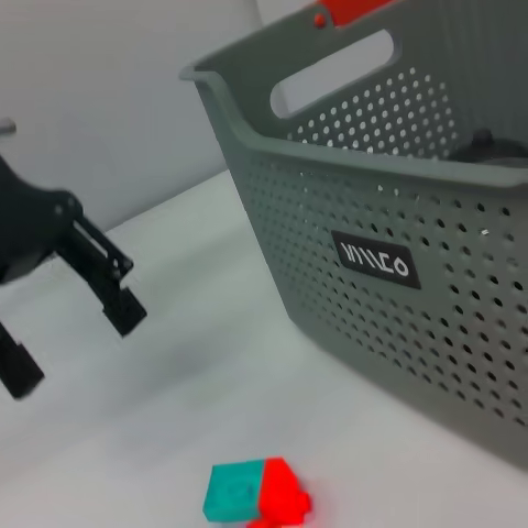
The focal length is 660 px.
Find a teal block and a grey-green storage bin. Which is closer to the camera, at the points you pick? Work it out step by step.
Teal block: at (235, 483), depth ≈ 34.6 cm
Grey-green storage bin: at (426, 318), depth ≈ 29.6 cm
Depths: 29.6 < 34.6
Closer: grey-green storage bin
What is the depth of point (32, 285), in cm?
74.2
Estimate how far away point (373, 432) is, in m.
0.354
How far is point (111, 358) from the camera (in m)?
0.531
